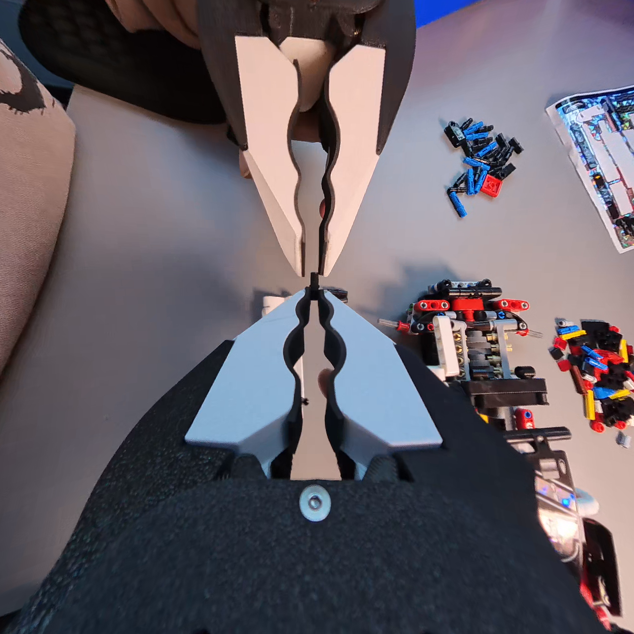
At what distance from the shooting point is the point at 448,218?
0.237 metres

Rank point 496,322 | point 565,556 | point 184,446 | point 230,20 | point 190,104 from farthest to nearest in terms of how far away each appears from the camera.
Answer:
point 190,104 > point 496,322 > point 565,556 > point 230,20 > point 184,446

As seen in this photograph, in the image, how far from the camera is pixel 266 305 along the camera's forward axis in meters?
0.197

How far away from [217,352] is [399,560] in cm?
7.3

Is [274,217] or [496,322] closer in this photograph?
[274,217]

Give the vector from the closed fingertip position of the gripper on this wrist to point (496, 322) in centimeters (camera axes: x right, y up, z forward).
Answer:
(12.6, -1.8, 3.4)

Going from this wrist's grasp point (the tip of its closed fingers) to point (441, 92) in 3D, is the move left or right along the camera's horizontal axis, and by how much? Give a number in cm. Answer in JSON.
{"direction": "right", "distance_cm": 12.1}

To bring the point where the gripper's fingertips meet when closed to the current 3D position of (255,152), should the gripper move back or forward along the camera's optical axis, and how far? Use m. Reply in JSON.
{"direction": "back", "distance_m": 0.033}

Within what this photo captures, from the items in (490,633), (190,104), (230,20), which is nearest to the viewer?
(490,633)

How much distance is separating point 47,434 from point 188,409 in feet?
0.597

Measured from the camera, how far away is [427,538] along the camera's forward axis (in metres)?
0.045

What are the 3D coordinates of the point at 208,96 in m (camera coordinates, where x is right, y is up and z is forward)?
(-0.087, 0.176, 0.213)

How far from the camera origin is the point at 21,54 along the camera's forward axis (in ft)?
0.734

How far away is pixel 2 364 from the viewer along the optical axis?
0.168 m

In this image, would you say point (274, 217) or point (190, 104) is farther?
point (190, 104)

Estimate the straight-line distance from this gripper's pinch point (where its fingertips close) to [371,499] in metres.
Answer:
0.114

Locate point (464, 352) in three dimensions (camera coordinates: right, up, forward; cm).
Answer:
(9.9, -2.4, 17.9)

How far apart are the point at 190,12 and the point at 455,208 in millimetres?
239

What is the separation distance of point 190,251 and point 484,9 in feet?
1.307

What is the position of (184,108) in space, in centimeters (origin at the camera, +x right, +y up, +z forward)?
(-10.6, 16.8, 21.4)

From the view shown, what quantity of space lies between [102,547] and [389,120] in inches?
6.70

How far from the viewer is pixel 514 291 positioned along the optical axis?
0.761ft

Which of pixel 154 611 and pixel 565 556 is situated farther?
pixel 565 556

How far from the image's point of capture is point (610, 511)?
20.8 centimetres

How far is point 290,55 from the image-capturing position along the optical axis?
0.420 ft

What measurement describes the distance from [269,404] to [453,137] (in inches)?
11.52

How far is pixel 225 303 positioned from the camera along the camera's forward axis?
20.1cm
